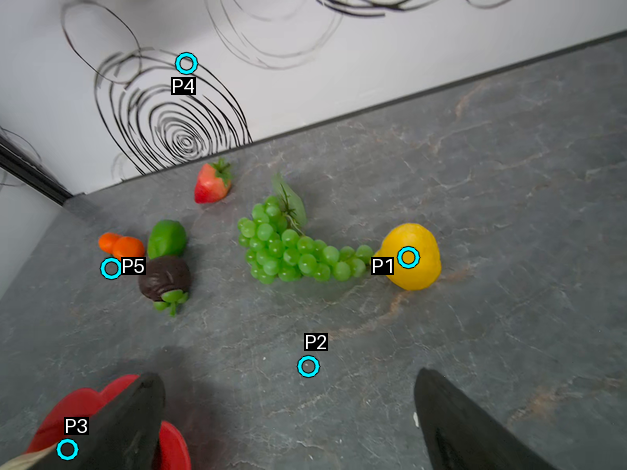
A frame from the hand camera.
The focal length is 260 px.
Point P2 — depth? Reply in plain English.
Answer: It's roughly 10.1 inches from the lens.
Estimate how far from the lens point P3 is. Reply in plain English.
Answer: It's about 2.2 inches away.
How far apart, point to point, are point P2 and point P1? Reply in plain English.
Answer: 5.3 inches or so.
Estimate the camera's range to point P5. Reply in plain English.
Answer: Roughly 16.8 inches from the viewpoint.
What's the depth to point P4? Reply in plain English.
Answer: It's 16.7 inches away.
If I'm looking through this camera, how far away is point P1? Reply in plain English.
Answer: Depth: 9.3 inches.
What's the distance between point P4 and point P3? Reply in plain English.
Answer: I'd say 20.1 inches.
